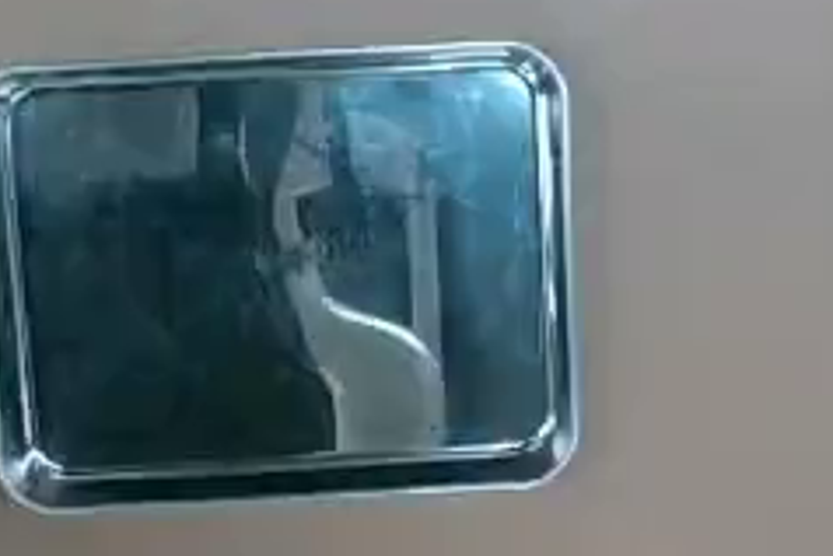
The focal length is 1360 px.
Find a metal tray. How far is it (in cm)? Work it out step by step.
Pixel: (278, 274)
Edges: (262, 57), (285, 494)
Span in pixels = sqrt((285 - 262)^2 + (494 - 57)^2) = 438 px
Actual span ≈ 20.3 cm
Distance = focal length * actual span / span in pixels = 1360 * 20.3 / 438 = 63.0 cm
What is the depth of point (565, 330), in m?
0.62
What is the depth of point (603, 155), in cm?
61.9
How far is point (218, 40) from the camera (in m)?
0.61
